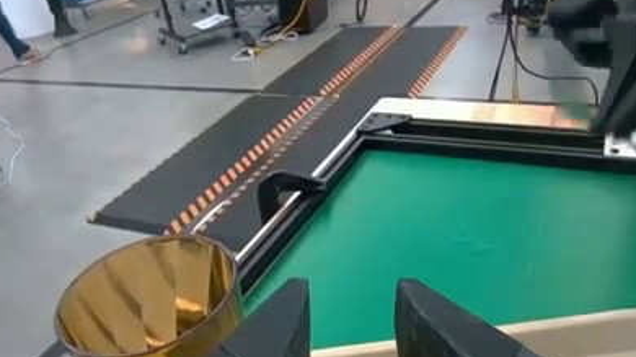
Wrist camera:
The distance from the camera to the spot at pixel [369, 124] is seventy-three centimetres.
Looking at the spot at pixel [100, 333] and the spot at pixel [377, 88], the one further back is the spot at pixel [377, 88].
Relative to the camera, the spot at pixel [512, 274] sits at a depth of forty-six centimetres.
As far as I can tell, the spot at pixel [180, 134] is two hundred ninety-eight centimetres from the camera.
Measured from the camera, the spot at pixel [136, 207] is two hundred thirty-three centimetres away.
Looking through the camera, the spot at pixel [201, 67] is about three hundred ninety-seven centimetres away.
